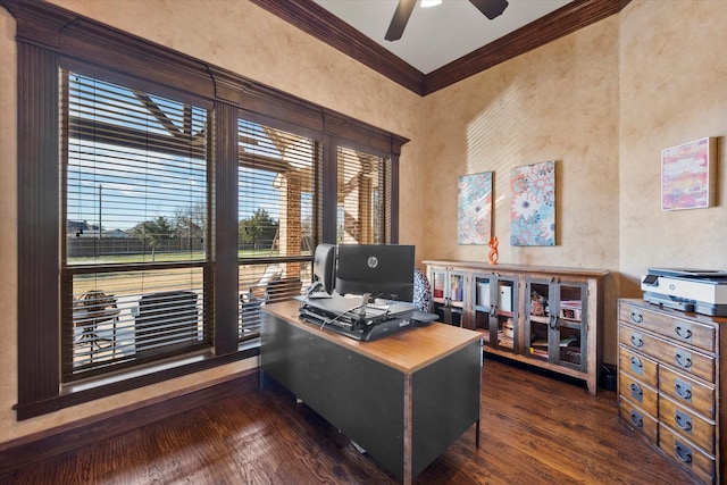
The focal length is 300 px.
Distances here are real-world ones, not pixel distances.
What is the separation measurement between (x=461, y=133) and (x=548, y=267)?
195cm

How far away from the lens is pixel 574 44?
9.65 ft

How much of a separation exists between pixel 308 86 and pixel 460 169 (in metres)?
2.08

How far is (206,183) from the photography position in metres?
2.41

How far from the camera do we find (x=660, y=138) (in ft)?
7.79

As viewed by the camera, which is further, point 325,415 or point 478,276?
point 478,276

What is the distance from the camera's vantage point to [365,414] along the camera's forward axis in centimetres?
159

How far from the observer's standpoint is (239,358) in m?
2.54

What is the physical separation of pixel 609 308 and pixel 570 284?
521mm

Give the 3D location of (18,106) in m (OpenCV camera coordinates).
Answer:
(-1.96, -0.77, 1.69)

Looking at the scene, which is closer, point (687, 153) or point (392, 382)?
point (392, 382)

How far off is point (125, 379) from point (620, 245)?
4.08m

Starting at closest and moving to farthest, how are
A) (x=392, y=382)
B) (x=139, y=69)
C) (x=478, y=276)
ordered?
(x=392, y=382), (x=139, y=69), (x=478, y=276)

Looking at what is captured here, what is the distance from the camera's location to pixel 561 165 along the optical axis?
3.02 meters

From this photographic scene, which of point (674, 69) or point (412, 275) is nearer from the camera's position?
point (412, 275)

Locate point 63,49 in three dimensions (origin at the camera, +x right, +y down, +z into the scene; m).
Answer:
(-1.82, -1.17, 1.80)

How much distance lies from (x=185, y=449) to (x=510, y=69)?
4.52 meters

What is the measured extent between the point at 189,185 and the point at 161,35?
3.44 feet

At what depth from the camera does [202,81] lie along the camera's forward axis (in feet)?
7.61

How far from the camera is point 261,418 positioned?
7.19 ft

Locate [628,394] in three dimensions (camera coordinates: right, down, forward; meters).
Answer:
(1.84, 1.05, 2.06)

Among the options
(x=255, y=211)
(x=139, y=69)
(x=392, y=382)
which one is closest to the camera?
(x=392, y=382)

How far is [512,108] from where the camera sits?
11.0 feet
